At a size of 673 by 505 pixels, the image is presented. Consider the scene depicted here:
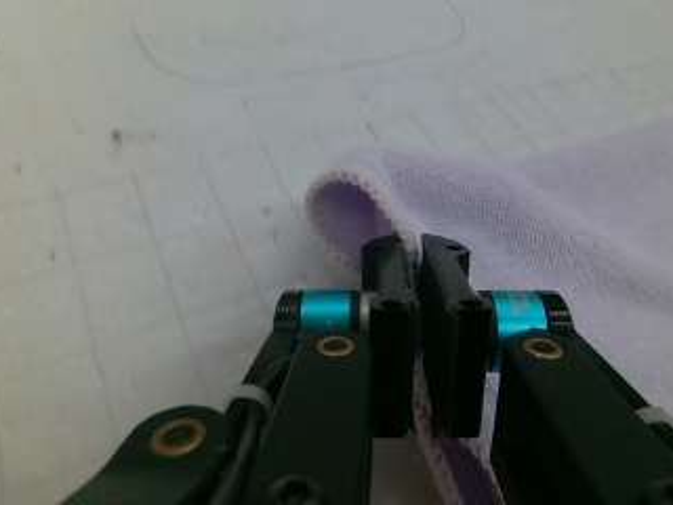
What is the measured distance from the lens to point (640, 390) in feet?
0.360

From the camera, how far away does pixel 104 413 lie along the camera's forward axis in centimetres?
10.1

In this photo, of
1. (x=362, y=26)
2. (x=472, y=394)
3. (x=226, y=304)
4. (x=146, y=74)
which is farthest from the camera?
(x=362, y=26)

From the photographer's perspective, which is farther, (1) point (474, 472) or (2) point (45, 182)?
(2) point (45, 182)

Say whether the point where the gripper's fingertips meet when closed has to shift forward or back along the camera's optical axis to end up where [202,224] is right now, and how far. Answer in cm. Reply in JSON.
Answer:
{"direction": "forward", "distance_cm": 1.9}

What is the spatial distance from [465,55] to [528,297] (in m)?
0.154

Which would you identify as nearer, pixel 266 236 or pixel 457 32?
pixel 266 236

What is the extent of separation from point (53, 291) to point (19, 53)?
3.71 inches

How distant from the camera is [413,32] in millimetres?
202

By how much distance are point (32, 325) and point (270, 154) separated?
8.0 cm

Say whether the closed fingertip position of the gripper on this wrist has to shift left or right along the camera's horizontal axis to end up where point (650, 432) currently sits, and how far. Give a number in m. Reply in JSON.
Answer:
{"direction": "right", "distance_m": 0.019}

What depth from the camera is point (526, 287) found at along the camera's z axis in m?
0.130

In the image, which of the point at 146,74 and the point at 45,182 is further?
the point at 146,74

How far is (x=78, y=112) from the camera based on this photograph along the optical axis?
147mm

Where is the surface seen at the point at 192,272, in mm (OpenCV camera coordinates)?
(-38, 5, 123)

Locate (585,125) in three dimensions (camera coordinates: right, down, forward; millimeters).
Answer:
(105, -54, 186)

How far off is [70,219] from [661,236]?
19.0cm

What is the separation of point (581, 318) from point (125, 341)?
0.120m

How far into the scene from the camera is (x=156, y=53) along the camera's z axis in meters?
0.168

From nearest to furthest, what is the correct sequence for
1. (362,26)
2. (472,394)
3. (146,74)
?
(472,394) → (146,74) → (362,26)

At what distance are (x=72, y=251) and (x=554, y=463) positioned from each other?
119mm

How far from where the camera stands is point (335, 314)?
0.081m

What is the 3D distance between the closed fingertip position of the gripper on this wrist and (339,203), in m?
0.026

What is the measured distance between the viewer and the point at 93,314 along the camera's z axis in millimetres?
113

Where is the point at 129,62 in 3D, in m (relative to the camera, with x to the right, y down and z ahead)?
(-0.072, -0.066, 0.163)

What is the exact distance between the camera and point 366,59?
0.186 metres

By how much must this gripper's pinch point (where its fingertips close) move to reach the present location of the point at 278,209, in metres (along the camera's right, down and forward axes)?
(-0.034, -0.020, 0.025)
